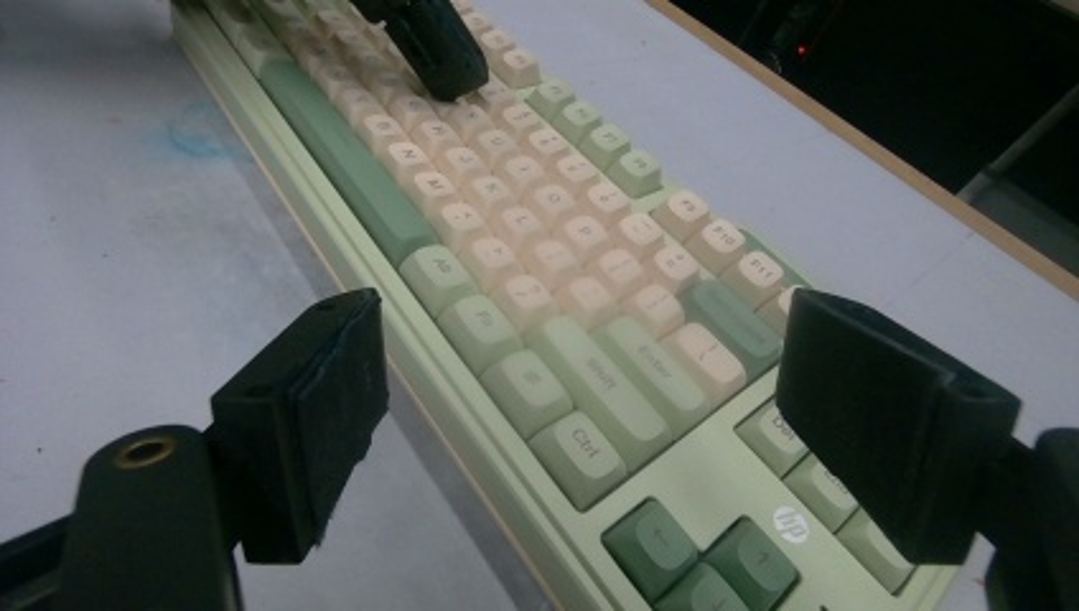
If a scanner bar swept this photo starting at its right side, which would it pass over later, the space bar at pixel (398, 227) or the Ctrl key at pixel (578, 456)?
the space bar

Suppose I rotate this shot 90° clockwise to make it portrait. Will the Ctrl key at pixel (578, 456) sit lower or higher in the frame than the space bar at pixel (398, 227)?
lower

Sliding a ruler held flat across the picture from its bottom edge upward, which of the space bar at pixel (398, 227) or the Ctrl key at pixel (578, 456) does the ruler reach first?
the Ctrl key

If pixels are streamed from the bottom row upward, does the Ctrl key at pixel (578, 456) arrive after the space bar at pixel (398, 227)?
no

